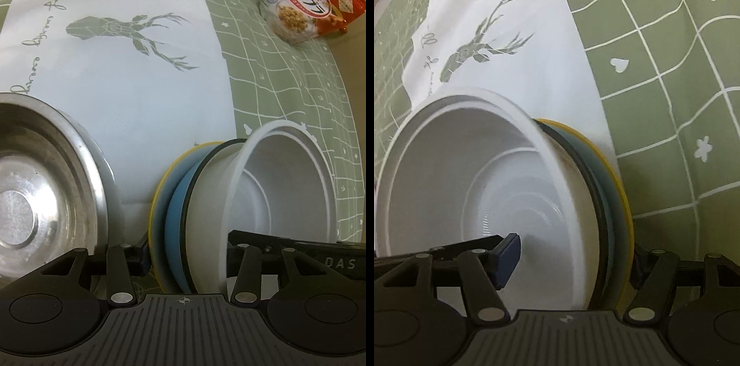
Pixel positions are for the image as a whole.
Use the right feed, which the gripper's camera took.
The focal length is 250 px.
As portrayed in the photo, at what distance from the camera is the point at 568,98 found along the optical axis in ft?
0.668

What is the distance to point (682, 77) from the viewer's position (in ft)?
0.492

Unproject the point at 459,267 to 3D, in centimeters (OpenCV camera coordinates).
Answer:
(-3.5, 3.1, 8.4)

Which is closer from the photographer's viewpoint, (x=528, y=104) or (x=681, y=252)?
(x=681, y=252)

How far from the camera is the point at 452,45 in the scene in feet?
1.025

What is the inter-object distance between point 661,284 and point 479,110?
0.099 meters

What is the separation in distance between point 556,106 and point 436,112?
11.9 cm

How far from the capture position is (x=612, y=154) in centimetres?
18.0

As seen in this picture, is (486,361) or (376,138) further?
(376,138)

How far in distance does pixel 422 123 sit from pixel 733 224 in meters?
0.167

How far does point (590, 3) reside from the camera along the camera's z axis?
0.194 m

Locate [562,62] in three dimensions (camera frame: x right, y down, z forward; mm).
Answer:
(5, -106, 208)

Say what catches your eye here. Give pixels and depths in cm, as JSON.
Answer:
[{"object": "green checked cloth", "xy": [718, 50], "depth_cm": 11.1}, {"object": "white bowl", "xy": [455, 171], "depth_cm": 14.1}]

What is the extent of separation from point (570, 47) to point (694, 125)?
13.2cm

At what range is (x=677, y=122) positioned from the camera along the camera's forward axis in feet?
0.503

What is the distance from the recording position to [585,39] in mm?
196

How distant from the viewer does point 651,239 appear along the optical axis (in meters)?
0.159
